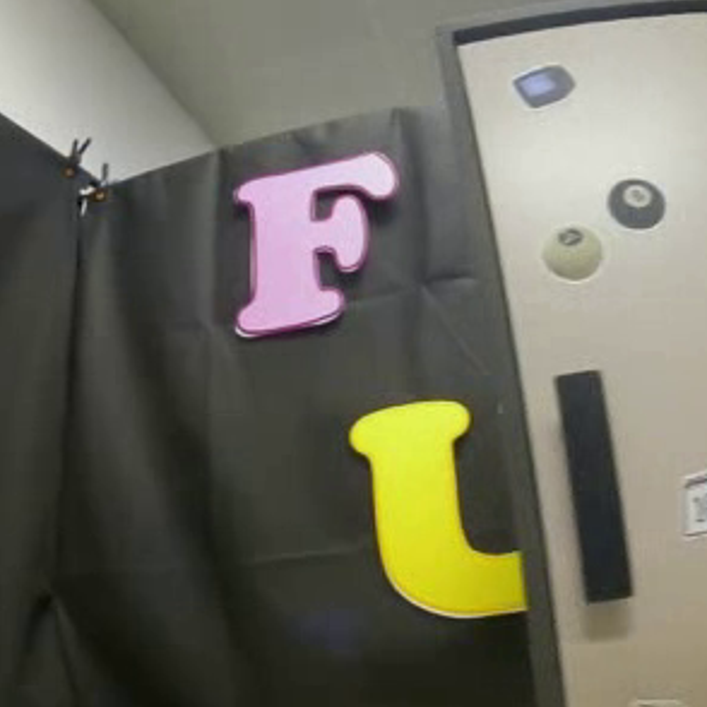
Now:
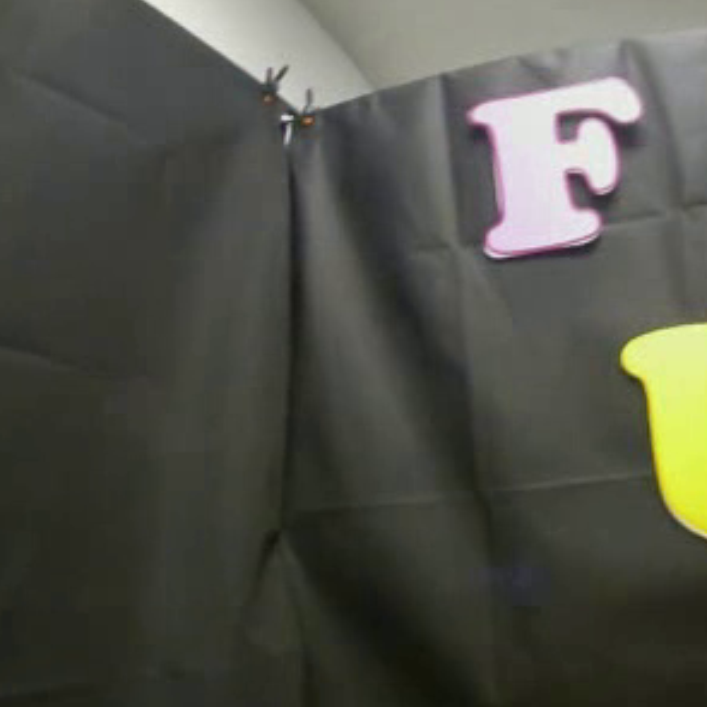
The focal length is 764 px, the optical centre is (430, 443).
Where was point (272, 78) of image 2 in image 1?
[76, 151]
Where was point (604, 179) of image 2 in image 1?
[351, 256]
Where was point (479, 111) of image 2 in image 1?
[245, 189]
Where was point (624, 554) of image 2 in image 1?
[349, 624]
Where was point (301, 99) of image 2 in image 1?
[99, 173]
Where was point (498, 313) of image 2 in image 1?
[241, 391]
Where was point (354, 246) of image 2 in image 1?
[128, 323]
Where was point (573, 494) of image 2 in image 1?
[299, 566]
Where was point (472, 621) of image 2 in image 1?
[220, 681]
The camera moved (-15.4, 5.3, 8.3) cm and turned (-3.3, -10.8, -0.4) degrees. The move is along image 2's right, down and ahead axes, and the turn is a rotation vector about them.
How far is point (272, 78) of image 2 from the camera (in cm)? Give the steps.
In image 1: (76, 151)
Lens distortion: too large to triangulate
Estimated depth ~ 144.0 cm
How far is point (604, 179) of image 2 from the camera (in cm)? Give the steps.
In image 1: (351, 256)
Lens distortion: too large to triangulate
Estimated depth ~ 102.2 cm
